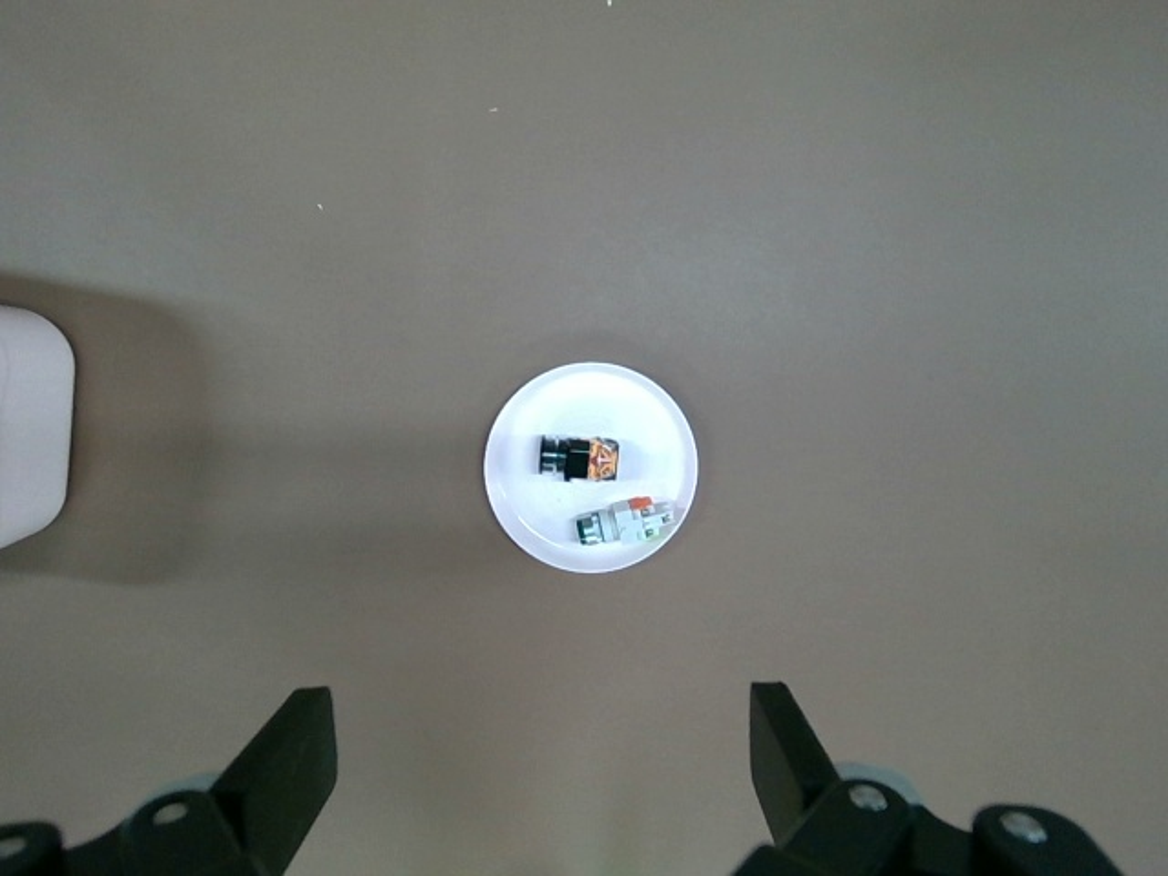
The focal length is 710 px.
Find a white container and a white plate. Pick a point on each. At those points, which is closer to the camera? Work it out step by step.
White container: at (33, 347), depth ~ 54.5 cm
White plate: at (586, 400), depth ~ 61.7 cm
Depths: 54.5 < 61.7
Closer to the camera: white container
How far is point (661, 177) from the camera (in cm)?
59.9
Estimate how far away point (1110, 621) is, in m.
0.657
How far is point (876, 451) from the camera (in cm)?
63.2
